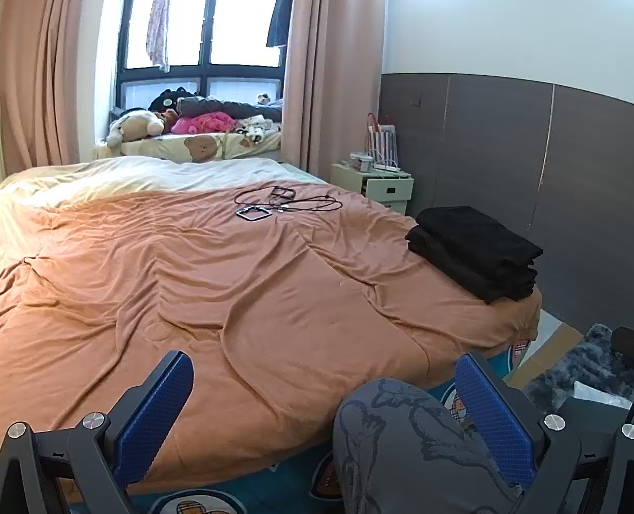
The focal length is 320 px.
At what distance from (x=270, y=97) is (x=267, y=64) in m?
0.329

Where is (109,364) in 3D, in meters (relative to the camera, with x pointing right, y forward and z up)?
(-0.302, 0.370, -0.157)

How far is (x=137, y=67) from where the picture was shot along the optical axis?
1913 millimetres

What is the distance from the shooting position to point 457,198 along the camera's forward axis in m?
1.669

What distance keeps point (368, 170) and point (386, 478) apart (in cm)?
187.4

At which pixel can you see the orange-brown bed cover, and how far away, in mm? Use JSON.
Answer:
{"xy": [226, 295], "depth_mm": 577}

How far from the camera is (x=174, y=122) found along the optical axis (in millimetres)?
1865

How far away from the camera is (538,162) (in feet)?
3.902

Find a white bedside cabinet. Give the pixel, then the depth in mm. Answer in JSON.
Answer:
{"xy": [378, 185], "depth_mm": 1908}

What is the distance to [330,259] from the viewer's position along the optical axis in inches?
29.31

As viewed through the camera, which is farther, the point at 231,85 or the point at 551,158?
the point at 231,85

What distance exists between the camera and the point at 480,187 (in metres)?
1.515

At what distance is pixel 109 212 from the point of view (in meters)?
0.944

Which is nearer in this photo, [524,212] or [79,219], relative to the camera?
[79,219]

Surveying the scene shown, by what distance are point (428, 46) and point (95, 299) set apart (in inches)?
82.99

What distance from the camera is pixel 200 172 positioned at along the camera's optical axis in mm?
1489

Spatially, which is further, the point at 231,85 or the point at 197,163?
the point at 231,85

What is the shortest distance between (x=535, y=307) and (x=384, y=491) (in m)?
0.609

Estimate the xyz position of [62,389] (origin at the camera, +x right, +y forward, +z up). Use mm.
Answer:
(-362, 312, -188)
